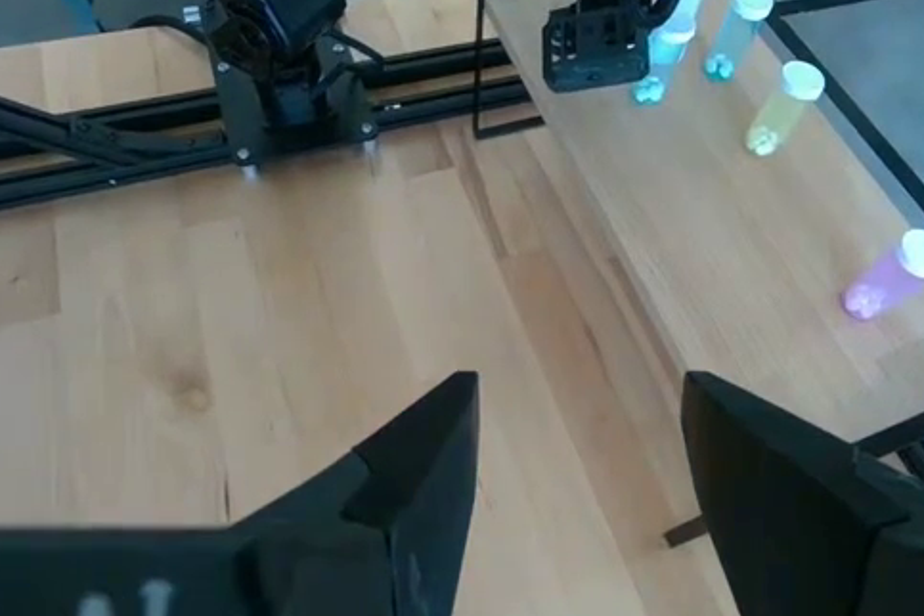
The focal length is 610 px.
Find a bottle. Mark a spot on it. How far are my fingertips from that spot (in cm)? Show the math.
Where the fingertips would meet: at (576, 399), depth ≈ 10.9 cm
Bottle: at (917, 261), depth ≈ 31.0 cm
Ahead = object depth − fingertip depth = 31.0 − 10.9 = 20.1 cm
Right of the fingertips ≈ 19.4 cm
Down from the fingertips ≈ -3.6 cm
Straight-line distance = √(ahead² + right² + down²) = √(20.1² + 19.4² + (-3.6)²) = 28.2 cm
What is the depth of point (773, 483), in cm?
7.3
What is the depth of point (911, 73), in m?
2.125
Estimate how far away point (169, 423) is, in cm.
43.1
